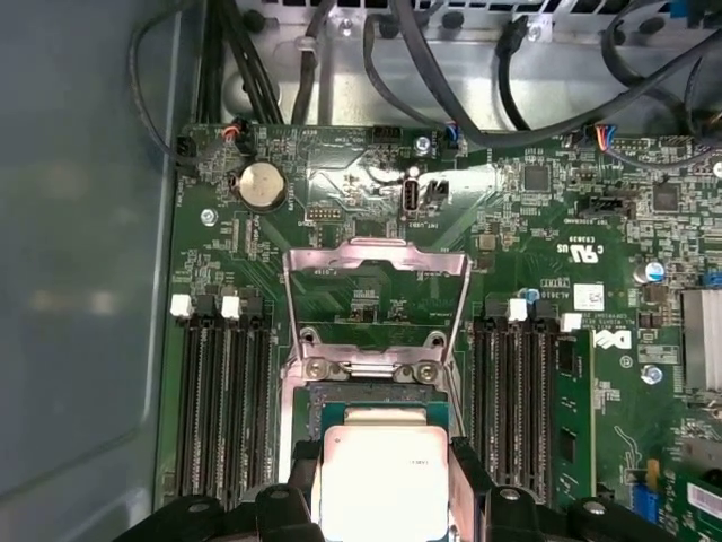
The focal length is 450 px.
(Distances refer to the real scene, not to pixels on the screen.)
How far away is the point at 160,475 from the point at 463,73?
0.757ft

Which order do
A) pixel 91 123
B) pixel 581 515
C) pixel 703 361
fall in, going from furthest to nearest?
1. pixel 703 361
2. pixel 91 123
3. pixel 581 515

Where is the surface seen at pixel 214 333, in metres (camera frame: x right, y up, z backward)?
(-0.061, -0.025, -0.190)

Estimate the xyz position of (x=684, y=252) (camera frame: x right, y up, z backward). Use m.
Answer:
(0.144, 0.010, -0.196)

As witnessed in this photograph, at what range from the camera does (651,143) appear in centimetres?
20.2

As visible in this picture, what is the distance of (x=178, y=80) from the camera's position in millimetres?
203

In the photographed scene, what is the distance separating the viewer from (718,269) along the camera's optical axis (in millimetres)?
196

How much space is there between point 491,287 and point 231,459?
133mm

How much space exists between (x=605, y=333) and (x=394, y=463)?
11.2cm

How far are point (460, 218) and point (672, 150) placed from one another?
0.337 feet

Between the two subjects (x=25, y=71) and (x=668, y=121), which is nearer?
(x=25, y=71)

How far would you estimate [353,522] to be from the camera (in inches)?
5.79

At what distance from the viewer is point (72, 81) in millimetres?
132

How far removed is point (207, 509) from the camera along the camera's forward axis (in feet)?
0.334

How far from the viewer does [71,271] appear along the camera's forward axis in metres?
0.135

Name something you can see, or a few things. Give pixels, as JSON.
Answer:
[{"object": "cpu cover", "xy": [379, 260]}]

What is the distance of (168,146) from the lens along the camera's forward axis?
195 mm

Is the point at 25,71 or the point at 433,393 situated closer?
the point at 25,71
